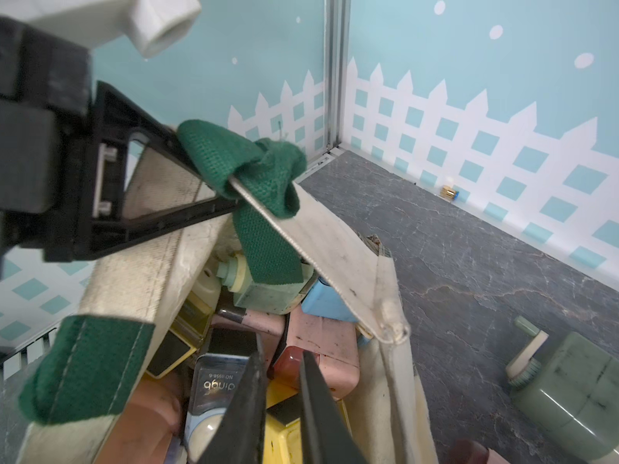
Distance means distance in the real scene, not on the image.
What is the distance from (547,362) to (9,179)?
0.400 metres

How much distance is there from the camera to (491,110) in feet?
1.334

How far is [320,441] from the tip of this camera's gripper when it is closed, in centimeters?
3.2

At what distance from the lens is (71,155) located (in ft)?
0.296

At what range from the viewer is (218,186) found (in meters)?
0.114

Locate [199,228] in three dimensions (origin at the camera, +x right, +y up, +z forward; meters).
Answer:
(-0.064, 0.002, 0.144)

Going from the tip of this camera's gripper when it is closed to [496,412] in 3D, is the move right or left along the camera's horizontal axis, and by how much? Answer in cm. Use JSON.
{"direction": "right", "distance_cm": 20.1}

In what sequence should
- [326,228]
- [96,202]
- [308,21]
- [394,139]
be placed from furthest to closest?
[394,139], [308,21], [326,228], [96,202]

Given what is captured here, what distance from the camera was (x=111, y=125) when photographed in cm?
9.9

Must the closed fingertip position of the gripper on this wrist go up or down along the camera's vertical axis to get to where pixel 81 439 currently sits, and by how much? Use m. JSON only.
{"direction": "down", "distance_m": 0.035}

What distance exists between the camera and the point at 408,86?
47.5 cm

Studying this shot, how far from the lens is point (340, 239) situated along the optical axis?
0.170 metres

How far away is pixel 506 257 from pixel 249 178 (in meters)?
0.439

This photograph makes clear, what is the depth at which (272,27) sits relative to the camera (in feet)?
1.373

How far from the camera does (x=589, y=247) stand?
1.336 feet

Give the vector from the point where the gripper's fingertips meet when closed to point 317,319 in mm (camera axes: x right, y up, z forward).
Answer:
(17, -39, 189)

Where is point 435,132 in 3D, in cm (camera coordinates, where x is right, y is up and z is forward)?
(21.9, 16.4, 48.0)

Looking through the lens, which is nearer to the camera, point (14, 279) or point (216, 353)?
point (216, 353)

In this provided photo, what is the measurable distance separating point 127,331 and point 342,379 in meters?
0.203

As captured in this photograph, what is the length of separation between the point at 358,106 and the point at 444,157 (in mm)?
203

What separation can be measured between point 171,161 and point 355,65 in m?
0.509

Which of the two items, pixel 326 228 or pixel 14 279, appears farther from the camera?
pixel 14 279

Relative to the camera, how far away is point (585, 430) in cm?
24.6

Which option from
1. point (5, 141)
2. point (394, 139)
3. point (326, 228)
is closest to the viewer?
point (5, 141)

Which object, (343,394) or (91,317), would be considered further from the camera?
(343,394)

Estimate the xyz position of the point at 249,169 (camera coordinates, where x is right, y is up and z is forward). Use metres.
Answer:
(-0.028, 0.027, 0.116)

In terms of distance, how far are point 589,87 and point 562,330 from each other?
0.267m
